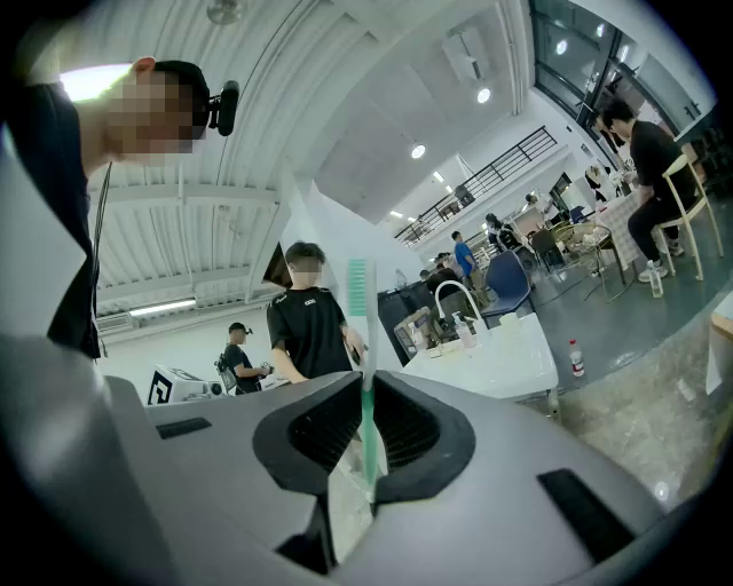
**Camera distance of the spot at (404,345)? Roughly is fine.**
about 1.5 meters

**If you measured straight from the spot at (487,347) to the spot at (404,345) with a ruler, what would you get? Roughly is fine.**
about 0.8 meters

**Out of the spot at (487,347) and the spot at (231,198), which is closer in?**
the spot at (487,347)

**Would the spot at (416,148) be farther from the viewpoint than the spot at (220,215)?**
yep

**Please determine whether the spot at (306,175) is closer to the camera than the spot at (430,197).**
yep

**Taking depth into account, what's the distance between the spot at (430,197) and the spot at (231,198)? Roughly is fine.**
about 6.9 meters

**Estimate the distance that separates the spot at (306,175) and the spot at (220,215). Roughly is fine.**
about 1.2 meters

